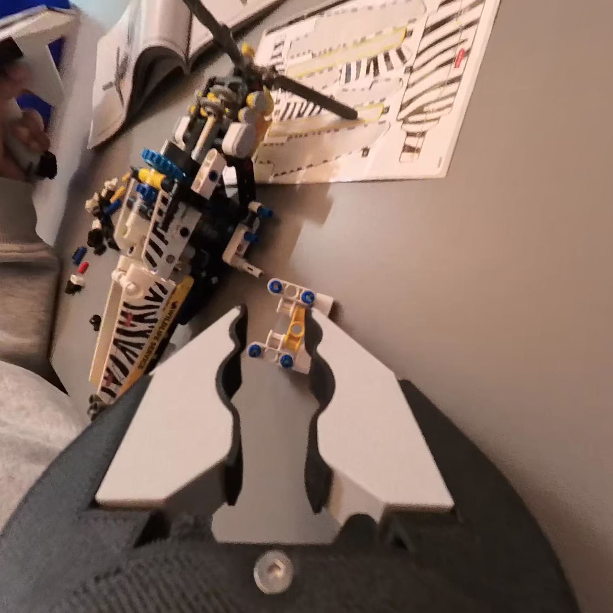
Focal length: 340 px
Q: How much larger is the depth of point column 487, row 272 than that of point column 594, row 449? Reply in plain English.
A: The gap is 2.8 centimetres.
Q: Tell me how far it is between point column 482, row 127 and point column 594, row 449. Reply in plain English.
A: About 12.3 centimetres.
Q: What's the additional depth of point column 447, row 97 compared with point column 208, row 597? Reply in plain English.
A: Close to 11.9 centimetres.
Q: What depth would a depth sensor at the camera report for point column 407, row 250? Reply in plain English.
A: Point column 407, row 250 sits about 15.4 centimetres away.
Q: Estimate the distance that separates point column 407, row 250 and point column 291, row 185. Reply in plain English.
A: About 8.3 centimetres, straight-line.
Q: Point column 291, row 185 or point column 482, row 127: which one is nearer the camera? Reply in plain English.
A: Point column 482, row 127 is in front.
